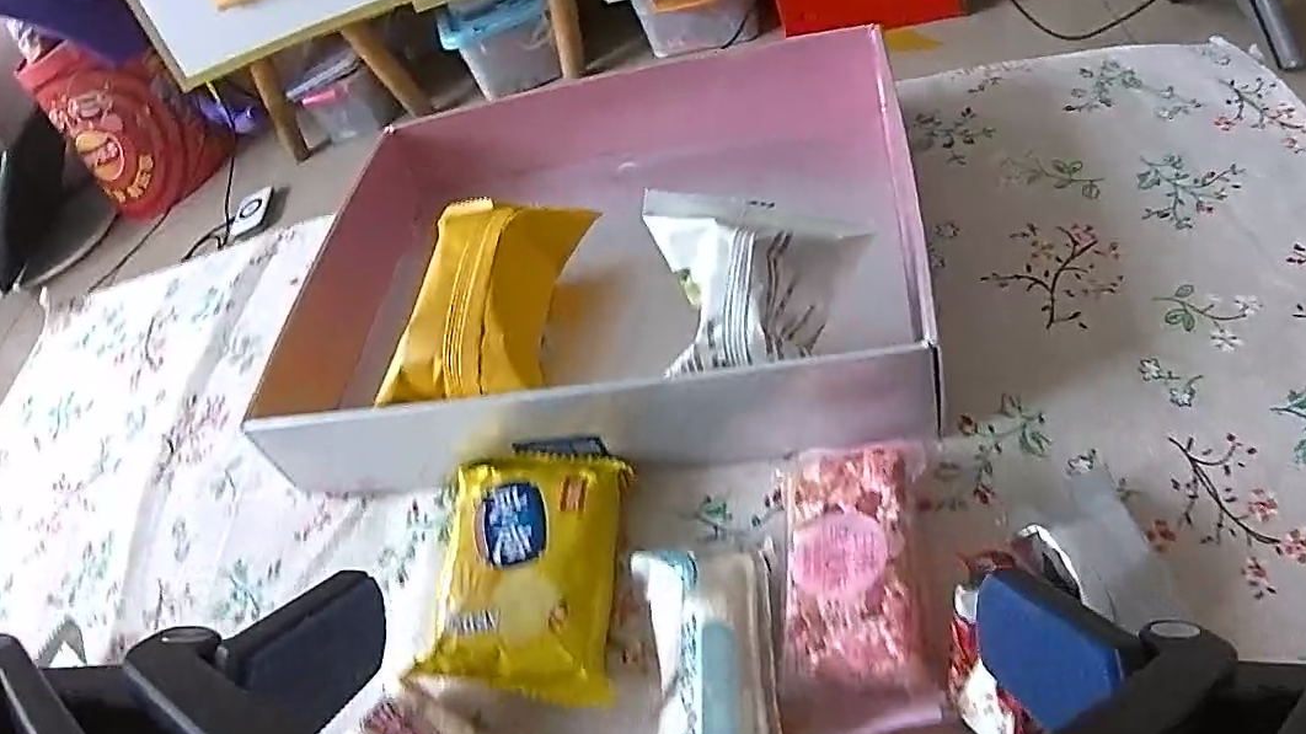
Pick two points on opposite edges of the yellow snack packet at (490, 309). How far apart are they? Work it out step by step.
Physical size ≈ 4.9 cm
Edge pixels: (420, 287), (543, 327)
Size in the image = √((543 − 420)² + (327 − 287)²) = 129 px
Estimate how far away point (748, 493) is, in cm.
29.1
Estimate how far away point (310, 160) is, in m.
1.245
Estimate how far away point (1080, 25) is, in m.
0.942
